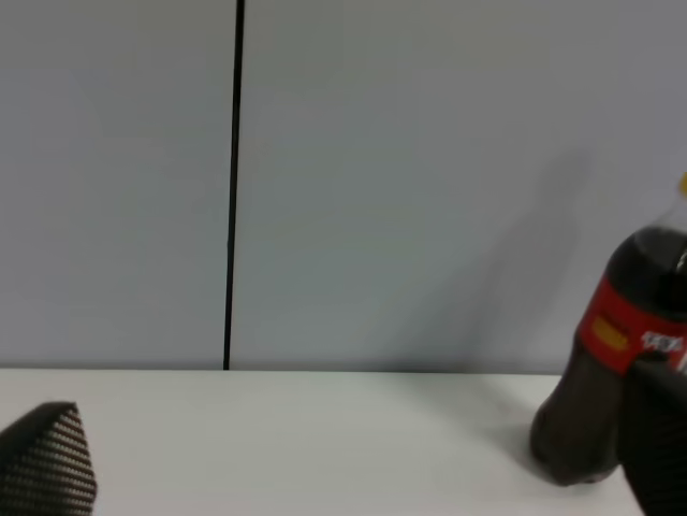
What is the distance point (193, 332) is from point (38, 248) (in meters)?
0.119

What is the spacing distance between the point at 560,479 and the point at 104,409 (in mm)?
293

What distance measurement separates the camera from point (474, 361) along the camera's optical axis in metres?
0.524

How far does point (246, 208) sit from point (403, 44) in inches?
5.58

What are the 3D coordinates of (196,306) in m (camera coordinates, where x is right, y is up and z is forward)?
(-0.105, -0.038, 0.468)

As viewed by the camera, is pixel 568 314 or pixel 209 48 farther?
pixel 568 314

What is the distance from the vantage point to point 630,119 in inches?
16.64

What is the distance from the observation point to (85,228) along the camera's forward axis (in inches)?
16.81

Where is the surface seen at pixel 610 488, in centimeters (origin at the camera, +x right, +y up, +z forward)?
(16.9, -14.9, 41.8)

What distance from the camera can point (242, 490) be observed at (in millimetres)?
380

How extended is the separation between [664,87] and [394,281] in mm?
214

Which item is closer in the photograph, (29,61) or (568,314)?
(29,61)

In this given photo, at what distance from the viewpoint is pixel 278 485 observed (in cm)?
38.6

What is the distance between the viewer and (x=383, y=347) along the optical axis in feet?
1.654

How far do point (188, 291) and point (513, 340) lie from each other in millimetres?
252

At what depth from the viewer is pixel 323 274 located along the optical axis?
46.2 cm

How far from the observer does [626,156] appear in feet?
1.429

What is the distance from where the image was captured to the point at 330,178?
421 millimetres

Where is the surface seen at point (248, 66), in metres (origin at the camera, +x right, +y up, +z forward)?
(-0.054, 0.108, 0.377)

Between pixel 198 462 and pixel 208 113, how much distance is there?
20.8cm
